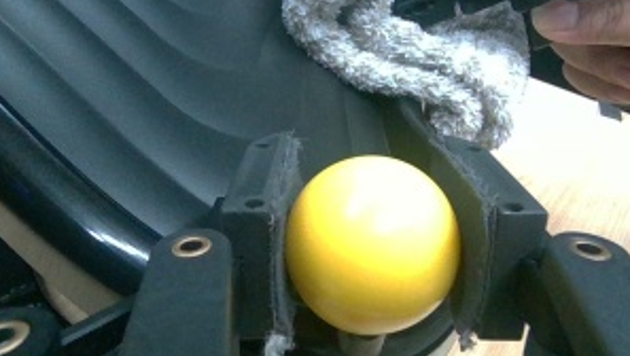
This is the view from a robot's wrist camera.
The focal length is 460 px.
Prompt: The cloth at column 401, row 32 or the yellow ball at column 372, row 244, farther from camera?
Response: the cloth

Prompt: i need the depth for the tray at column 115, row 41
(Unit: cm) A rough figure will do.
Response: 15 centimeters

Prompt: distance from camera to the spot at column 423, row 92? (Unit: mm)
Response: 178 millimeters

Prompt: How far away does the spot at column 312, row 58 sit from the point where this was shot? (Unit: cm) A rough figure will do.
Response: 19 centimeters

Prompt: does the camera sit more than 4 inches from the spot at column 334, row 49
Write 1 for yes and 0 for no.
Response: 1

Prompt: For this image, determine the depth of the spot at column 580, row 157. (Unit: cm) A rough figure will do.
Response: 39 centimeters

